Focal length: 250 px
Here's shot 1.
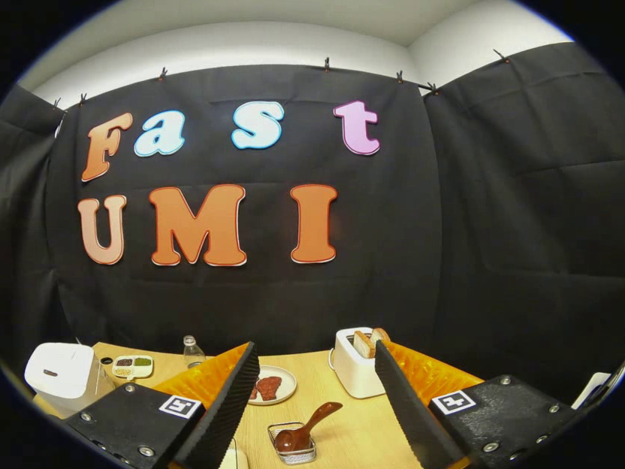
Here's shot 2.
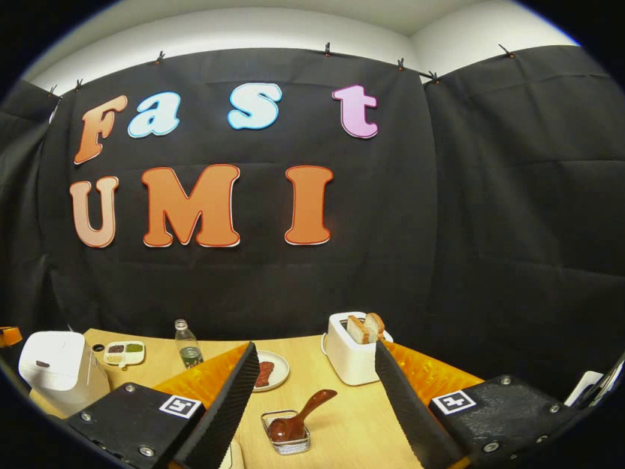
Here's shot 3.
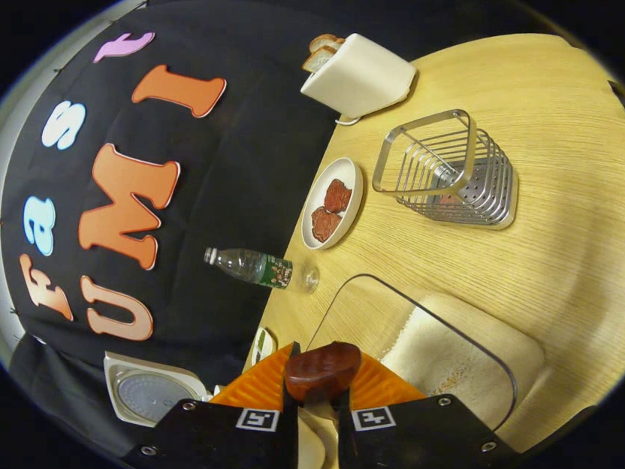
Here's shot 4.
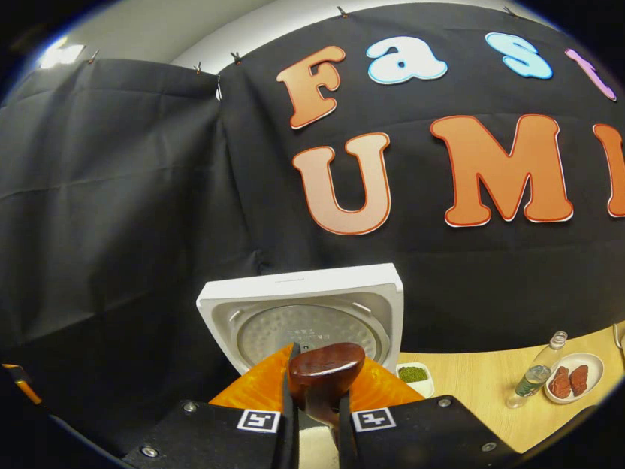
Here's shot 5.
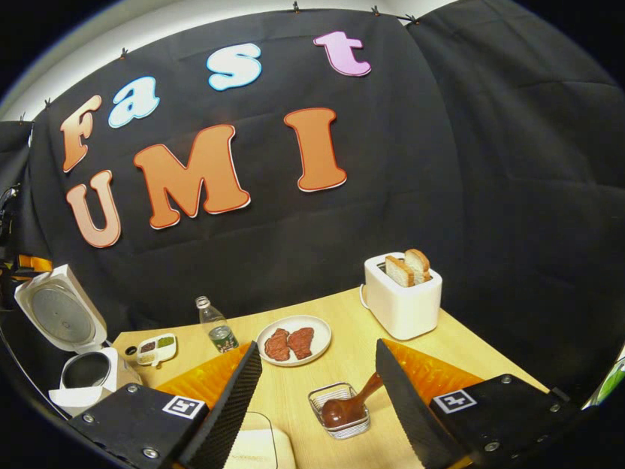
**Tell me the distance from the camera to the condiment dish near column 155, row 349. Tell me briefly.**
Close to 57.6 cm.

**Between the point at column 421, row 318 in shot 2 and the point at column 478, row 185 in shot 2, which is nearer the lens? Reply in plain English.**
The point at column 478, row 185 in shot 2, by the look of it.

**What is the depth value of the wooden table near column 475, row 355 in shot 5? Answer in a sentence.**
The wooden table near column 475, row 355 in shot 5 sits about 35.2 cm away.

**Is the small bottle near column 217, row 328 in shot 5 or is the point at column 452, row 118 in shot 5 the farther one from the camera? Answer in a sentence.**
The point at column 452, row 118 in shot 5 is further away.

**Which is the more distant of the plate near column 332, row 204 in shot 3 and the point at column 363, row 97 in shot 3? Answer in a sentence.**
I think the plate near column 332, row 204 in shot 3.

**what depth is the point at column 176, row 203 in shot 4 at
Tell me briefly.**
69.3 cm or so.

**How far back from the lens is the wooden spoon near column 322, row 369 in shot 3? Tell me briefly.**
7.9 cm or so.

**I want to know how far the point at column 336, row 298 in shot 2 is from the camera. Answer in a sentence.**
It's roughly 90.7 cm from the lens.

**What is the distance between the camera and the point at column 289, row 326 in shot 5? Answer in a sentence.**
The depth is 63.2 cm.

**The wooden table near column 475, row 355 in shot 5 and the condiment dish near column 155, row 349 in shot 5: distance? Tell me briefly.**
Roughly 89.0 cm.

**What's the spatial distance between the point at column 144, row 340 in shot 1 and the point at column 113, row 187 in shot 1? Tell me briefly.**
Approximately 74.1 cm.

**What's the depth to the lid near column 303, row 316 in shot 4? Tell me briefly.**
Approximately 24.4 cm.

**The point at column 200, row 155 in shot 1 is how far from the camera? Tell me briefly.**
Maybe 77.4 cm.

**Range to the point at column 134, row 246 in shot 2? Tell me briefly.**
Around 72.1 cm.

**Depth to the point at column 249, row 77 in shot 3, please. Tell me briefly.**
Roughly 57.8 cm from the viewpoint.

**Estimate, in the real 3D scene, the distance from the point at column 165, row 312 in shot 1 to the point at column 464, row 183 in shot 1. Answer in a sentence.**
I get 130.2 cm.

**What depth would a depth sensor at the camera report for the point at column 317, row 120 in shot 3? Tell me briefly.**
Estimated at 68.9 cm.

